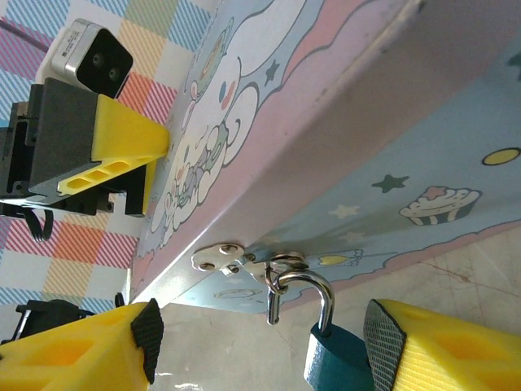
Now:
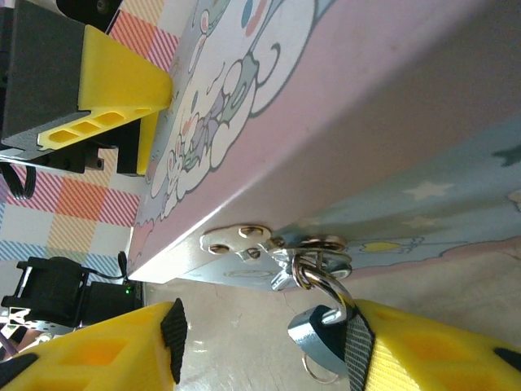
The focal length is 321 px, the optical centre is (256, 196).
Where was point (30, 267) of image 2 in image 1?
[29, 310]
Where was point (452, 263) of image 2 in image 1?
[395, 275]
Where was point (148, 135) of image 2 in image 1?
[149, 181]
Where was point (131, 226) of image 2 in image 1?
[127, 267]
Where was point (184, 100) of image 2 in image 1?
[175, 153]
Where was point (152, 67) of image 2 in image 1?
[149, 125]
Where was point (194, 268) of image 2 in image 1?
[188, 288]
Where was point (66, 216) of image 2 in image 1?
[63, 260]
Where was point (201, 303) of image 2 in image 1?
[197, 335]
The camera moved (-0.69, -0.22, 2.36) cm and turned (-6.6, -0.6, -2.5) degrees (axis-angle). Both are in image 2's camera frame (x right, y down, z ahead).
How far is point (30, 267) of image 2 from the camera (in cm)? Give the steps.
Match in image 1: (29, 310)
Lens distortion: small
Without the rotation = (29, 310) rotated by (6.6, 0.6, 2.5) degrees = (37, 260)
Parallax in x = 37 − 30 = 7 px, too small to triangulate
Estimated depth ≈ 39.8 cm
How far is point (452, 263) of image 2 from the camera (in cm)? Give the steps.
Match in image 1: (395, 275)
Lens distortion: small
Without the rotation = (395, 275) rotated by (6.6, 0.6, 2.5) degrees = (393, 243)
Parallax in x = 393 − 452 = -59 px
Pixels from centre = 393 − 256 = 137 px
Depth = (focal length × move right − pixels from centre × move ahead) ÷ parallax = (321 × (-0.69) − 137 × 2.36) ÷ (-59) = (-221.49 − 323.32) ÷ (-59) = -544.81 ÷ (-59) = 9.2 cm
